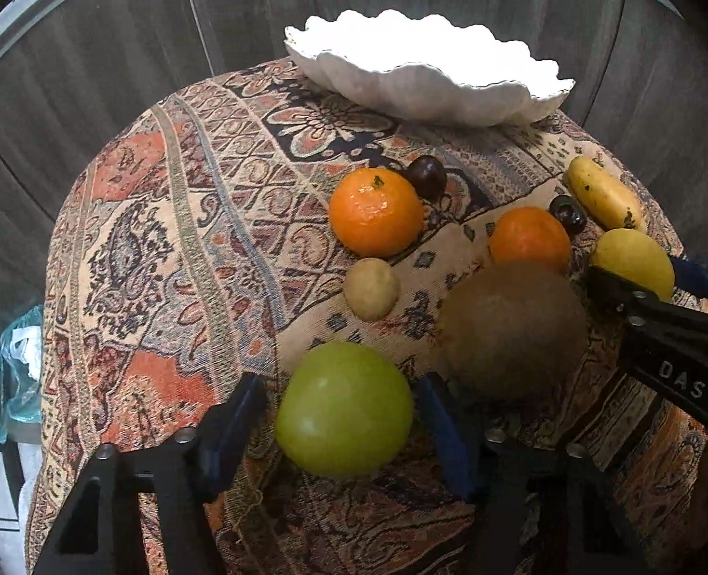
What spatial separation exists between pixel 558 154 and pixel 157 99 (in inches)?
21.45

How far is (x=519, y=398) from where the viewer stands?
9.4 centimetres

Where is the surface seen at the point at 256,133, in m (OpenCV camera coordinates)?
(-0.079, -0.130, 0.215)

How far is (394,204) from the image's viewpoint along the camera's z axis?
0.430 feet

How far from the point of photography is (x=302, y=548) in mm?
85

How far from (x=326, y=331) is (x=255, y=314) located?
1.43 inches

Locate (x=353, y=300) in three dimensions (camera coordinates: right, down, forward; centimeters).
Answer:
(0.0, 0.6, 12.6)

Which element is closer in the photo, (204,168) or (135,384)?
(135,384)

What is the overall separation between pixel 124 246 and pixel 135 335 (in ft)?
0.243

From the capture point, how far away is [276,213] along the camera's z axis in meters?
0.167

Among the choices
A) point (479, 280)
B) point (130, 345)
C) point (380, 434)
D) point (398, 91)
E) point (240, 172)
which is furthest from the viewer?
point (240, 172)

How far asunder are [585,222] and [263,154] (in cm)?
23.1

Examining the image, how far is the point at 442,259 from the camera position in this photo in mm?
150

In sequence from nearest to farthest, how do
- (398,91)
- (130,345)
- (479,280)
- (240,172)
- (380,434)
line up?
(380,434) < (479,280) < (130,345) < (398,91) < (240,172)

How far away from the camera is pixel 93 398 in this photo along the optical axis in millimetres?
110

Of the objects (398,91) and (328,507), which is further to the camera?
(398,91)

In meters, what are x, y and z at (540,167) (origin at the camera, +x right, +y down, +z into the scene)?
(0.154, -0.100, 0.194)

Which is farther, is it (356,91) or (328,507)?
(356,91)

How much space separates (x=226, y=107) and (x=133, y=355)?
0.841 feet

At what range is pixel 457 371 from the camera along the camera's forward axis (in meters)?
0.100

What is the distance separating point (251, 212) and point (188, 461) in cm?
14.4

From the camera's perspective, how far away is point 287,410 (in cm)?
8.2

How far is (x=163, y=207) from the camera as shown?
17.6cm
